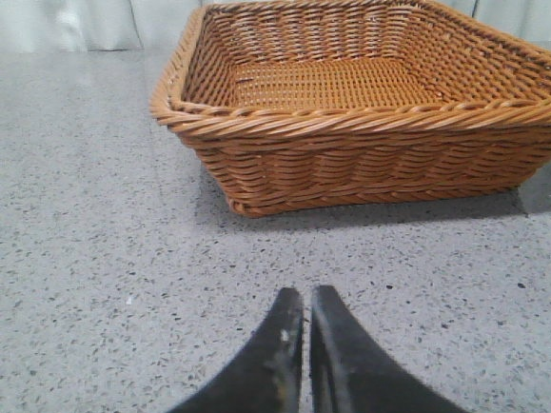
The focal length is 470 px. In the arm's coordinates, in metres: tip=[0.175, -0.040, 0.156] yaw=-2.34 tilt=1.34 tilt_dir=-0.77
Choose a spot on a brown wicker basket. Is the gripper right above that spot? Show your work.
Brown wicker basket: pixel (381, 153)
Where the gripper would land: below the picture
Error right in the picture ≈ 0.039 m
Error up in the picture ≈ 0.124 m
Picture right, in the arm's axes = (cos(yaw), sin(yaw)) = (cos(-2.34), sin(-2.34)) = (-0.696, -0.718)
Picture up, in the arm's axes = (-sin(yaw), cos(yaw)) = (0.718, -0.696)
Move = error right × picture right + error up × picture up = 0.039 × (-0.696, -0.718) + 0.124 × (0.718, -0.696) = (0.062, -0.114) m
Goal = tip + move = (0.175, -0.040) + (0.062, -0.114) = (0.237, -0.154) m
Length of the move = √(0.062² + (-0.114)²) = 0.130 m
Lined up (within 0.02 m)? 0.130 ≥ 0.02, so no
